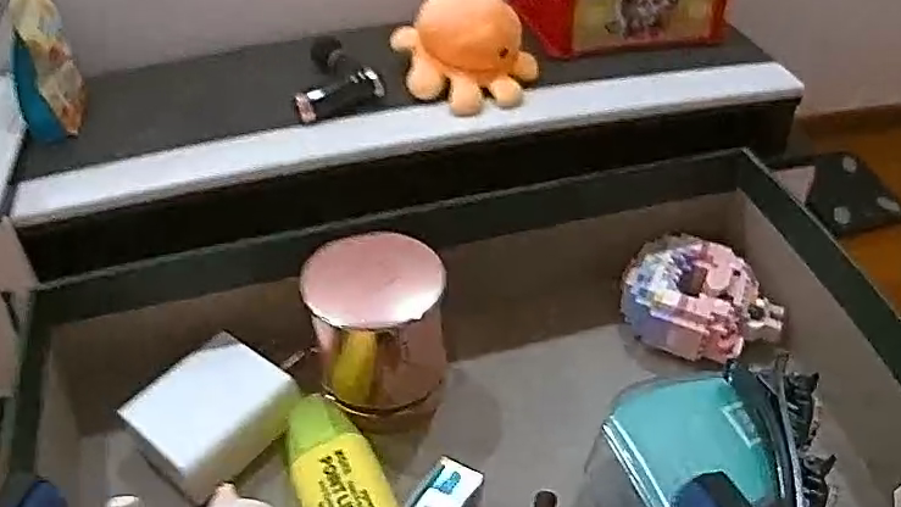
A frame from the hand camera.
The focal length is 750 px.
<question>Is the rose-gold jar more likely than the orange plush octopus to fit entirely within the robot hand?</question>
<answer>yes</answer>
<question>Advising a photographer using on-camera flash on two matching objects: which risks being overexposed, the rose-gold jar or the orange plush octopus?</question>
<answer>the rose-gold jar</answer>
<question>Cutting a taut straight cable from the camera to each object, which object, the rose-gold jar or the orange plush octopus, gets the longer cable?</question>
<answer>the orange plush octopus</answer>
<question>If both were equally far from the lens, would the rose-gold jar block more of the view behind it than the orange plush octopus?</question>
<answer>no</answer>
